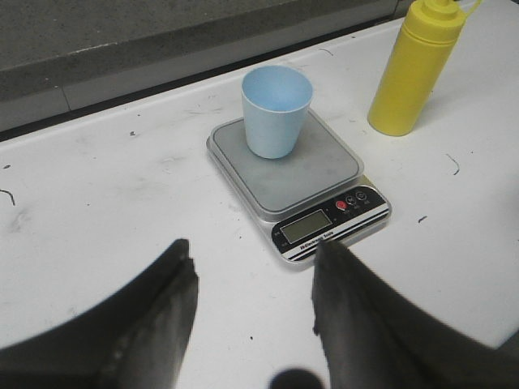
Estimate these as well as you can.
<question>How wide should I open the fingers to get around the pale blue cup? Use cm. A rough figure will do.</question>
<answer>6 cm</answer>
<question>need distance the pale blue cup seen at 276,92 to the scale seen at 309,196
Use cm. A rough figure will do.</question>
<answer>12 cm</answer>
<question>Check the length of the pale blue cup. Use cm. A rough figure will do.</question>
<answer>10 cm</answer>
